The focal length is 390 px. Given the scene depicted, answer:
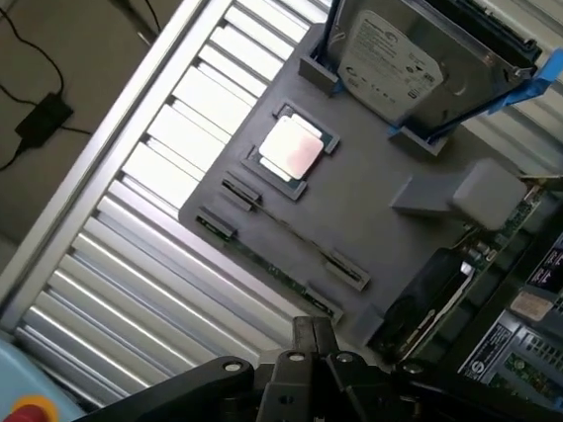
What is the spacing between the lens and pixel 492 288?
0.33m

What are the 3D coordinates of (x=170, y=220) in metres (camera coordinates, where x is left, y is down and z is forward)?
(0.097, 0.009, 0.339)

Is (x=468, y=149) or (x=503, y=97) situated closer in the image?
(x=503, y=97)

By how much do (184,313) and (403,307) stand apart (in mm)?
185

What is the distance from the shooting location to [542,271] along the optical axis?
1.016 feet

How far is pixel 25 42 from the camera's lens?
3.814 ft

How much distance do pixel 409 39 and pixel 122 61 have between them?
114.5 centimetres

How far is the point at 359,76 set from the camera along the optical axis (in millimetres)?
281

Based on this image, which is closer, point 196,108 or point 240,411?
point 240,411

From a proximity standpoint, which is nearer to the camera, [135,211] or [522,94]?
[522,94]

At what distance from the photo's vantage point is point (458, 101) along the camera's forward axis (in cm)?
22.9

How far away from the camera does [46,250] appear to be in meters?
0.34

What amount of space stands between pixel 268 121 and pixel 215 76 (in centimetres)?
6.3

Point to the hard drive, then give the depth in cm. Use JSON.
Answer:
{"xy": [400, 50], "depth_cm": 22.0}

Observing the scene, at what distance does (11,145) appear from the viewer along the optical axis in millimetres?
1165

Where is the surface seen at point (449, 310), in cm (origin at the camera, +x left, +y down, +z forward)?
(-11.2, 6.7, 25.7)

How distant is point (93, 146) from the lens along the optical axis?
1.103 feet

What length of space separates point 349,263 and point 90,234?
0.23 metres
